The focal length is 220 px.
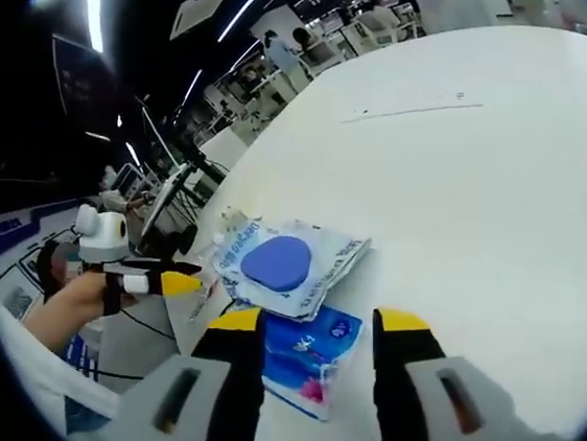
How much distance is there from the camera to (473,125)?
19.4 centimetres

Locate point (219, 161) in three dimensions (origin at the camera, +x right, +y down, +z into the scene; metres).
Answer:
(-0.723, -0.564, 2.000)

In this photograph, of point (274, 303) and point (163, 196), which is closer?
point (274, 303)

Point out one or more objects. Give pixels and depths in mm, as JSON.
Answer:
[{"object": "brighter blue pack", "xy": [307, 360], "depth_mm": 149}]

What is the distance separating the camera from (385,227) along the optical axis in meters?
0.216

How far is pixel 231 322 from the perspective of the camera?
0.094m

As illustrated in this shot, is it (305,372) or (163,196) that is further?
(163,196)

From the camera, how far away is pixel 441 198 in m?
0.186

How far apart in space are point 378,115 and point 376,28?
8.239 ft

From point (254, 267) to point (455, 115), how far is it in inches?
13.83

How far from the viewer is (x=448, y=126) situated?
8.88 inches

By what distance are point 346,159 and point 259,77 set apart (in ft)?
17.495

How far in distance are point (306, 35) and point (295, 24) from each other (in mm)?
2923

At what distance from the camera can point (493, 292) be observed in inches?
4.24

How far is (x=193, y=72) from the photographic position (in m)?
3.937

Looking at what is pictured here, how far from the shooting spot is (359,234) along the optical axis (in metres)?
0.234

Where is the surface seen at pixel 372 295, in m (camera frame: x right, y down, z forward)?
(0.071, 0.069, 0.183)

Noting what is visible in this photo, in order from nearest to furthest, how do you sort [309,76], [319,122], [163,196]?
1. [319,122]
2. [163,196]
3. [309,76]
